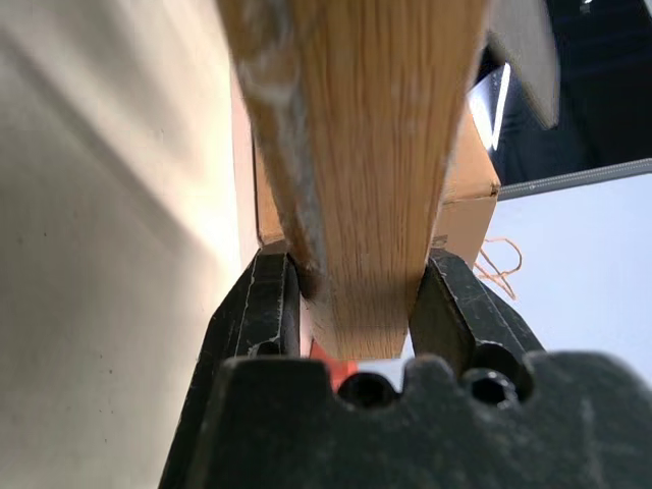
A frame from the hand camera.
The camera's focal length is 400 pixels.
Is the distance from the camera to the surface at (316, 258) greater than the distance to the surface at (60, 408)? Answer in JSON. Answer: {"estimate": false}
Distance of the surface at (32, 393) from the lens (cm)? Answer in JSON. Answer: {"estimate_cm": 9.7}
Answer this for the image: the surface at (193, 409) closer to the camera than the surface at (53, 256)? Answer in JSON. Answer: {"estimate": true}
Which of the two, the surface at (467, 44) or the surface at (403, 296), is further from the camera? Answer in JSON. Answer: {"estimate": "surface at (403, 296)"}
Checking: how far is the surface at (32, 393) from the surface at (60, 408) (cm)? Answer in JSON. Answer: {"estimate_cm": 1.0}
